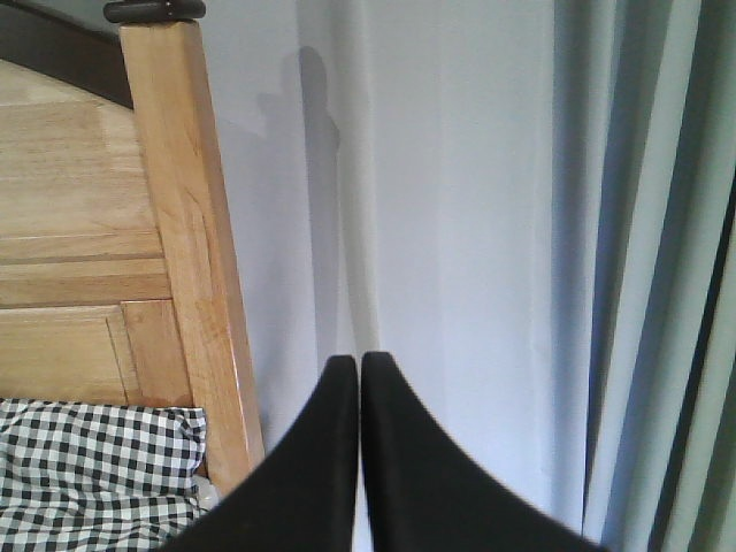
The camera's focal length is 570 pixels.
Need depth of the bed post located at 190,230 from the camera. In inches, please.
The bed post located at 190,230 sits about 24.5 inches away.
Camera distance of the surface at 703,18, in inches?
Looks like 27.7 inches.
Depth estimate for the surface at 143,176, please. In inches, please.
That's 24.3 inches.
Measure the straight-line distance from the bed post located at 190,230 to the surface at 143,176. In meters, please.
Estimated: 0.076 meters.
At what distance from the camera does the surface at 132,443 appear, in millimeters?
About 659 millimeters.
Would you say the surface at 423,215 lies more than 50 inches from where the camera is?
nope
